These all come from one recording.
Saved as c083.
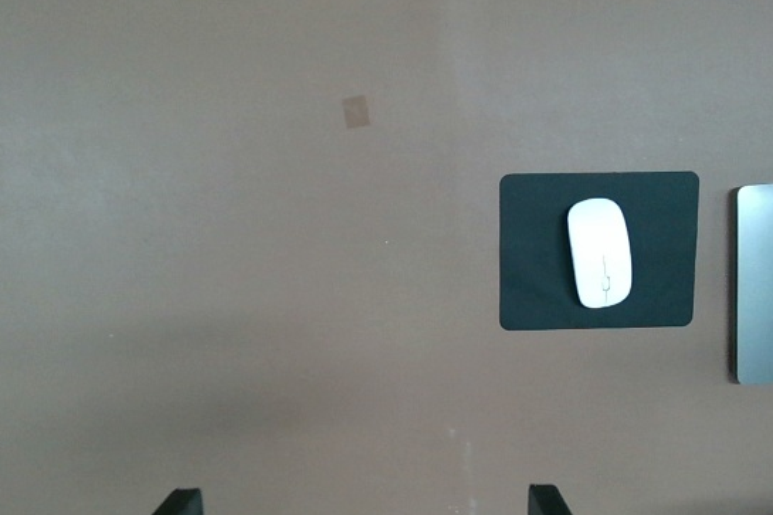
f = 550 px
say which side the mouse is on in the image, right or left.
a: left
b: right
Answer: b
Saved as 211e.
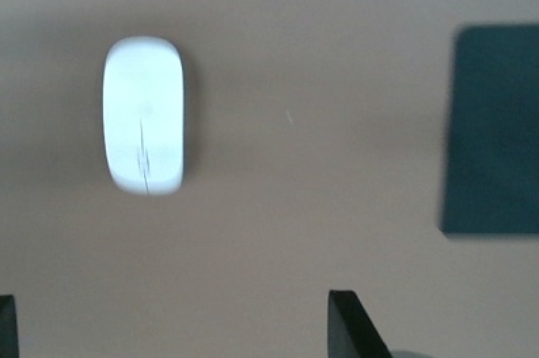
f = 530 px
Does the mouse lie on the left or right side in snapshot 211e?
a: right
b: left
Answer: b
